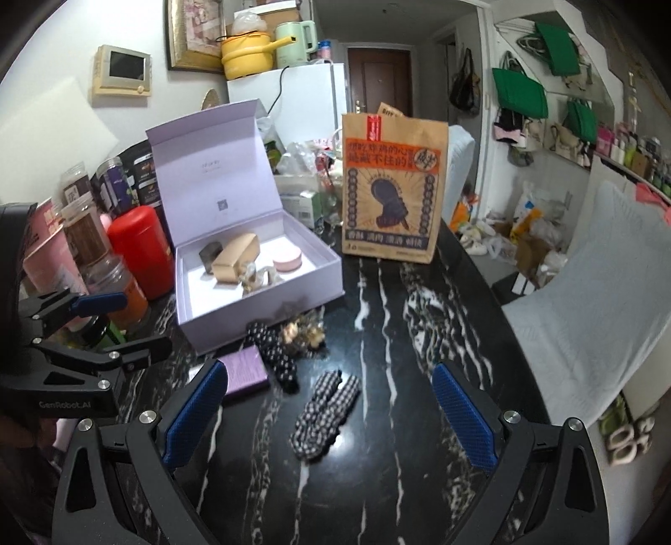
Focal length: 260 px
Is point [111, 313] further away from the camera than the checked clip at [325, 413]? Yep.
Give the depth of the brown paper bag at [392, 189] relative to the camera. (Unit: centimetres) Approx. 35.7 centimetres.
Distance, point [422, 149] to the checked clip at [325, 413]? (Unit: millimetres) Approx. 341 millimetres.
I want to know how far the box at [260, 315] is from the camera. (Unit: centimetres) Approx. 31.4 centimetres.
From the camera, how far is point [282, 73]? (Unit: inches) Approx. 31.1 inches.
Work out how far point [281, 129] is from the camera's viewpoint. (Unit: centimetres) Approx. 94.5 centimetres.
